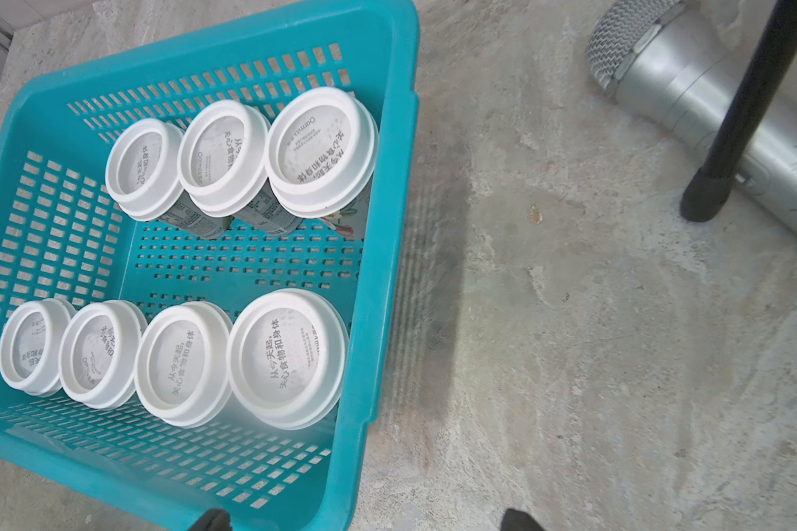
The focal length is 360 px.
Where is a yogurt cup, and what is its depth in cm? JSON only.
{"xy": [324, 137], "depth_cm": 22.8}
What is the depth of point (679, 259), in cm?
20.6
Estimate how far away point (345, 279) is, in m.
0.281
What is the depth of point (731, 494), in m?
0.181
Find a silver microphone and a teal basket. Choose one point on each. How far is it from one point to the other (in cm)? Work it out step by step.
Silver microphone: pixel (661, 63), depth ≈ 19.1 cm
Teal basket: pixel (51, 240), depth ≈ 32.8 cm
Difference across the image ≈ 44.4 cm
Depth difference = 32.8 − 19.1 = 13.7 cm
Distance = √(difference across the image² + depth difference²) = √(44.4² + 13.7²) = 46.5 cm
